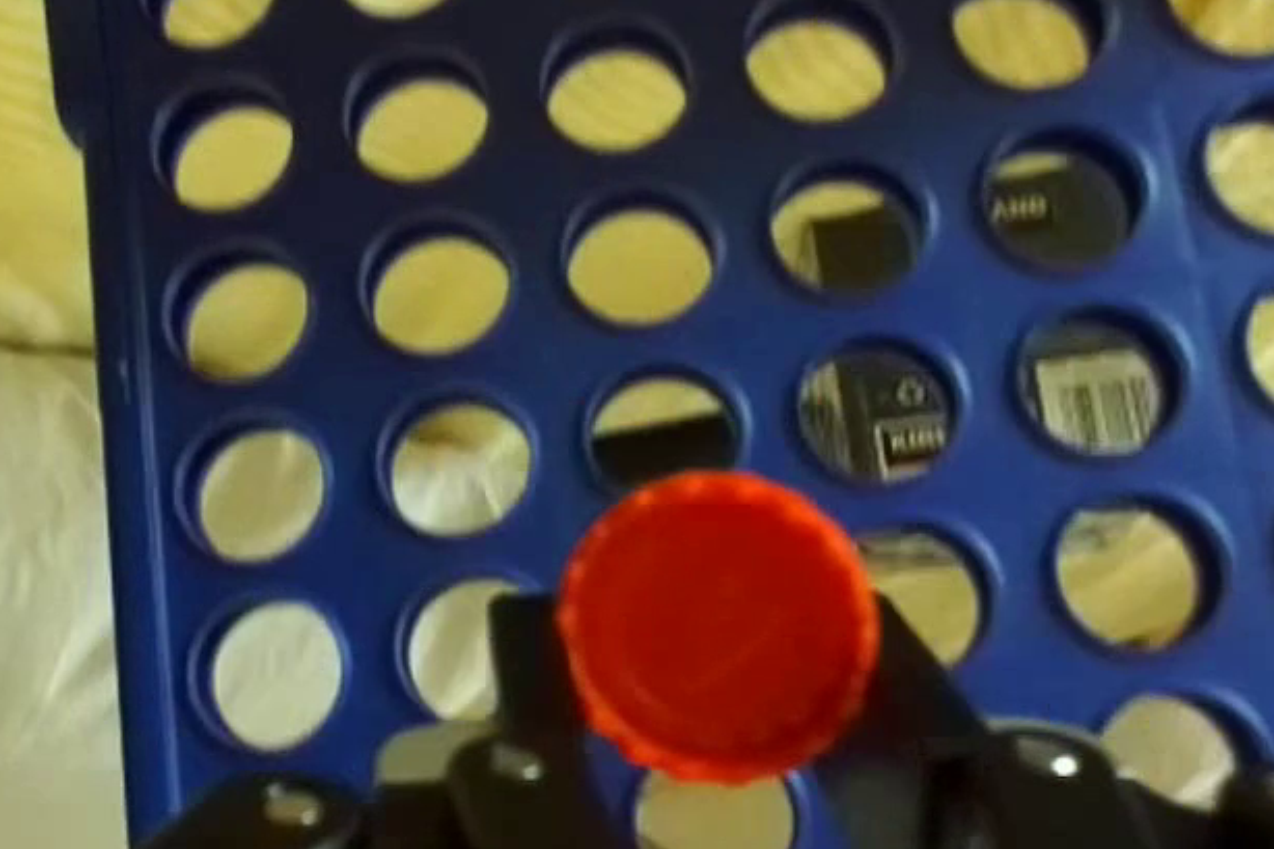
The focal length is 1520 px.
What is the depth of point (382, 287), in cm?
26.9
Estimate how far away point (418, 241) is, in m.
0.260
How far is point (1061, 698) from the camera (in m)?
0.232
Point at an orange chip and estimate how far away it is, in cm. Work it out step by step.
Location: (718, 627)
Edges: (557, 628), (880, 628)
Size in pixels = 880 - 557 = 323 px
True size ~ 3.3 cm
Distance = focal length * true size / size in pixels = 1520 * 3.3 / 323 = 15.5 cm
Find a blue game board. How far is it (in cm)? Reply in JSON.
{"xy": [1185, 277], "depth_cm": 24.0}
